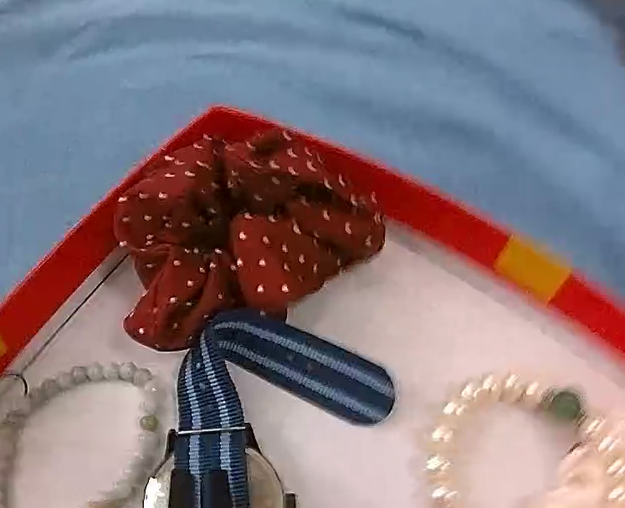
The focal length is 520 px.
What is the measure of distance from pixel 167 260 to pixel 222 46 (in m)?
0.170

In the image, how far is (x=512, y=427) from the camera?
5.93 inches

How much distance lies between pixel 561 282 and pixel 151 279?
13.7 cm

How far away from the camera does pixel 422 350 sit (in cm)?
16.5

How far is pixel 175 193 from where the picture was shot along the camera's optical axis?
15.1 cm

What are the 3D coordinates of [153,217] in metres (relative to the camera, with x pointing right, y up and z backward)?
(-0.048, 0.012, -0.153)

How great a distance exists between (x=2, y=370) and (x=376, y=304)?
0.129 m

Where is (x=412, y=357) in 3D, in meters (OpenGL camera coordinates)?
(0.033, -0.032, -0.163)

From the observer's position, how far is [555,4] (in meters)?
0.333

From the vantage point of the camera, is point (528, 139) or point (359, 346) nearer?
point (359, 346)

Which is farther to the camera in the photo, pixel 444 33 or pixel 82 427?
pixel 444 33

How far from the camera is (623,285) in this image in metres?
0.192

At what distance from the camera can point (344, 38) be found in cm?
27.7

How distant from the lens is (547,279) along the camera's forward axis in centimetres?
16.7

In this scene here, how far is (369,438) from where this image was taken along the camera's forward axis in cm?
14.6

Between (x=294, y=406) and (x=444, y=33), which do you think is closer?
(x=294, y=406)

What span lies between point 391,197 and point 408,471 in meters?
0.093

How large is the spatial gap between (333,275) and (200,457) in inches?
2.95

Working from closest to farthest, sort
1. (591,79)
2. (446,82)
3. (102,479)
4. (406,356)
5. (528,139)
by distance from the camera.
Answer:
(102,479)
(406,356)
(528,139)
(446,82)
(591,79)

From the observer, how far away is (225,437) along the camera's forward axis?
12.8 cm

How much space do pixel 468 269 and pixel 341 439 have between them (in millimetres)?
78

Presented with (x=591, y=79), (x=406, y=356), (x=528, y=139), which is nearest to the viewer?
(x=406, y=356)

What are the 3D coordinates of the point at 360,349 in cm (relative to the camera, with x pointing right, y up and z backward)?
(1.6, -3.0, -16.4)
